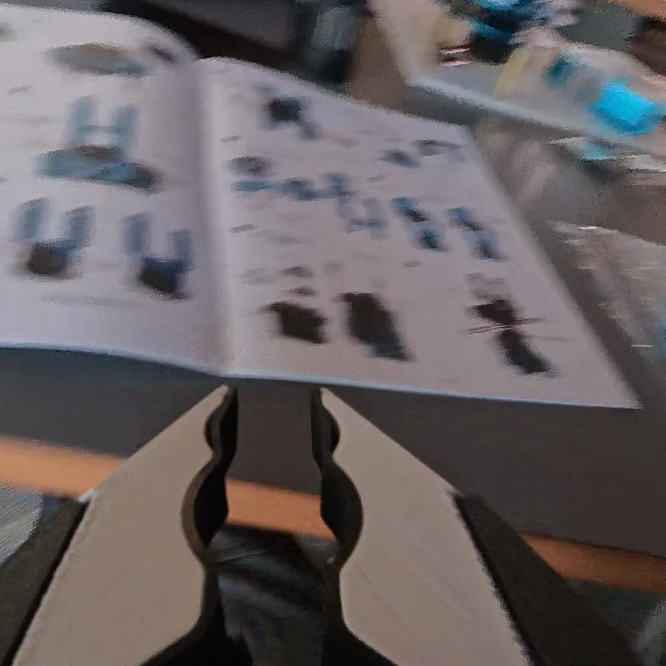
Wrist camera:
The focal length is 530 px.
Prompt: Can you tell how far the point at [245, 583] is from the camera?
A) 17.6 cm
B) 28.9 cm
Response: A

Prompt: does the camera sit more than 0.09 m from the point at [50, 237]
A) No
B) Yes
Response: B

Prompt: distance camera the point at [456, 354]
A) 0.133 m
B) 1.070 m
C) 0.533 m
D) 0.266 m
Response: D

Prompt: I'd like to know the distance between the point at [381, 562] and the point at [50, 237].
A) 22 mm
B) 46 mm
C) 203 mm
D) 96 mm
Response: C

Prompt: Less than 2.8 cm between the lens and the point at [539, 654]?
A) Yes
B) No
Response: B

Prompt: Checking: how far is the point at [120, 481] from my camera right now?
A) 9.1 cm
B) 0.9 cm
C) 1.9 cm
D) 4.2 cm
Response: A

